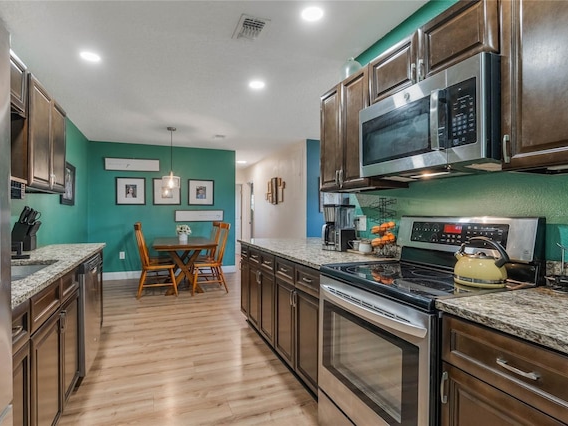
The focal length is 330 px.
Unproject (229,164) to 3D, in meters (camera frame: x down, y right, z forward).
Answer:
(-0.93, -1.06, 6.28)

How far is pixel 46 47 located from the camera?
2.31m

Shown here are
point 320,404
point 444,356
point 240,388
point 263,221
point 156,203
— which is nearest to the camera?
point 444,356

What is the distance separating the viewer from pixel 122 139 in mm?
5306

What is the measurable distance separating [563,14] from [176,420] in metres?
2.48

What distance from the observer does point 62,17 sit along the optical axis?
6.50ft

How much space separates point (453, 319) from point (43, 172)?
8.09 feet

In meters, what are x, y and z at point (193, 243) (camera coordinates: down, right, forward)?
(0.43, -1.29, 4.62)

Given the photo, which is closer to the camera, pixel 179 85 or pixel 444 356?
pixel 444 356

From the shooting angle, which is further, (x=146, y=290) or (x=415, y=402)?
(x=146, y=290)

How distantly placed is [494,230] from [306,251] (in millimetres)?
1213

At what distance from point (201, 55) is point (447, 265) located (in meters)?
2.25

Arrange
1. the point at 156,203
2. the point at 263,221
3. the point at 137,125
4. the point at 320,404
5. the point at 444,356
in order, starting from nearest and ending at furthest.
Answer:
the point at 444,356
the point at 320,404
the point at 137,125
the point at 156,203
the point at 263,221

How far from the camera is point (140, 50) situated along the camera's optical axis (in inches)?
95.2

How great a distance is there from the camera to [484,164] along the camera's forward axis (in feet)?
4.58

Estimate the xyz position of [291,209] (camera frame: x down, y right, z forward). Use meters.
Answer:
(-0.06, 0.13, 6.06)

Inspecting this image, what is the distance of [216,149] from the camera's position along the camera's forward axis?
20.2ft

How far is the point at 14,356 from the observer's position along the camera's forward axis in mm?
1136

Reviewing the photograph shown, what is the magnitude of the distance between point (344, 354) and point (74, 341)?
1.66m

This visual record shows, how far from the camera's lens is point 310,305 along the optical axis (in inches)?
77.8

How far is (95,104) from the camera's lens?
3.58 meters

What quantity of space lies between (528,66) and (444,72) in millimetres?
325

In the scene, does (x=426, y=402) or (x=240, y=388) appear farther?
(x=240, y=388)
